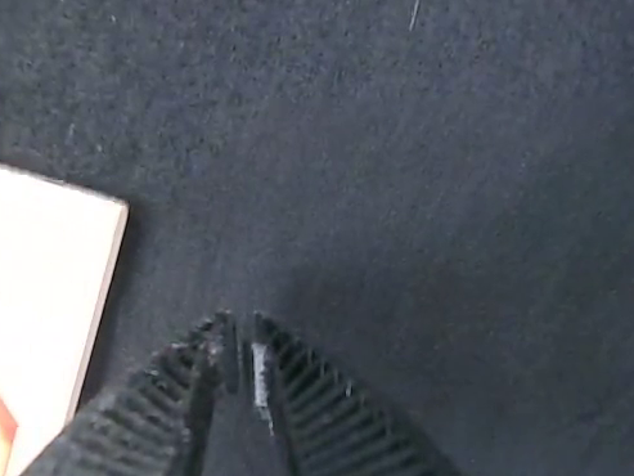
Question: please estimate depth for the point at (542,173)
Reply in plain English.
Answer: The camera is separated from the point at (542,173) by 146 mm.

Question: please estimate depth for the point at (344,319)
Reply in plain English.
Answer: The camera is separated from the point at (344,319) by 149 mm.

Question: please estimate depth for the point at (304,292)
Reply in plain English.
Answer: The camera is separated from the point at (304,292) by 147 mm.

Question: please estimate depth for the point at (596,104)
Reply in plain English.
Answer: The camera is separated from the point at (596,104) by 145 mm.

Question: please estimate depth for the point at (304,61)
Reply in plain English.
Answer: The camera is separated from the point at (304,61) by 138 mm.

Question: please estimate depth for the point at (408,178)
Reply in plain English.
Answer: The camera is separated from the point at (408,178) by 144 mm.

